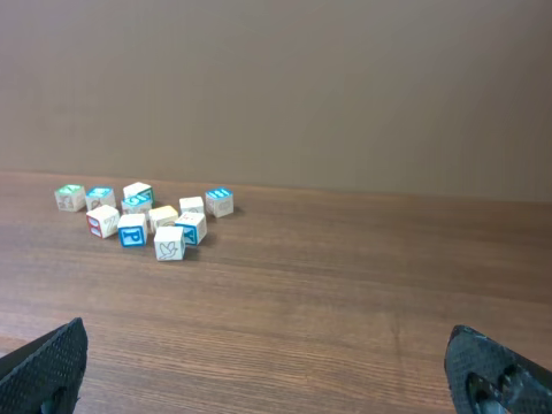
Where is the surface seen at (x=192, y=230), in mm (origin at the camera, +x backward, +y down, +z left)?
(-455, 29, 102)

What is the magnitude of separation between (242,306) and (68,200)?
33.4 centimetres

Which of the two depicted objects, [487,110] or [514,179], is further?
[514,179]

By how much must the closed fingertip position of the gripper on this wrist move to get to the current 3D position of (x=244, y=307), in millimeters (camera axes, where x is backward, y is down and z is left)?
(-272, 64, 29)

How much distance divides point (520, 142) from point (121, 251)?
577 millimetres

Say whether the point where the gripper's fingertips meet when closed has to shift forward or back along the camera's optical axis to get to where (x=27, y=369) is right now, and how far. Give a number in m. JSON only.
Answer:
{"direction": "back", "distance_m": 0.024}

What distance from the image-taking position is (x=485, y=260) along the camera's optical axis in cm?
44.6

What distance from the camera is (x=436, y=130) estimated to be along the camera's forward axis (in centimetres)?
56.0

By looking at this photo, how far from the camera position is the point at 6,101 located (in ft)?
2.043

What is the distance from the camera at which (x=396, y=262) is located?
17.34 inches

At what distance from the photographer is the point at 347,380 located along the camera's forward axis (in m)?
0.295

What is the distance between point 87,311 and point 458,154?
0.539m

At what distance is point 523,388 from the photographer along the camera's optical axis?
69 millimetres

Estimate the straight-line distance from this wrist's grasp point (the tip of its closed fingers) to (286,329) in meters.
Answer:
0.260

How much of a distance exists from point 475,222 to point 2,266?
60.9 cm

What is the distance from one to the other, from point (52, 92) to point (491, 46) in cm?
66.9

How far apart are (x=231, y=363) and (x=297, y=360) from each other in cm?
5.4

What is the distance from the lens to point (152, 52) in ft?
1.833

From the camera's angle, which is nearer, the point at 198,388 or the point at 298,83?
the point at 198,388

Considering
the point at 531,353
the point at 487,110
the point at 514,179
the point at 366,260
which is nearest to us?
the point at 531,353

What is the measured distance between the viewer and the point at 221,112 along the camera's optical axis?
0.588m

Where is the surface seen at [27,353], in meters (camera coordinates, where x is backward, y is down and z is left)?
(-0.072, 0.029, 0.050)

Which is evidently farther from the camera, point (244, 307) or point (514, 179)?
point (514, 179)

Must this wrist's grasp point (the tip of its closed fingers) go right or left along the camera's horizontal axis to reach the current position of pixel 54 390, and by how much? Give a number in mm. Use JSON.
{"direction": "left", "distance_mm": 46}

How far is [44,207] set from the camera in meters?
0.551

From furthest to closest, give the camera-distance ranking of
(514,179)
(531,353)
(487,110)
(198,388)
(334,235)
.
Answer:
(514,179)
(487,110)
(334,235)
(531,353)
(198,388)

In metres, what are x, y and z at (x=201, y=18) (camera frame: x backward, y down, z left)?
(-0.530, -0.270, 0.107)
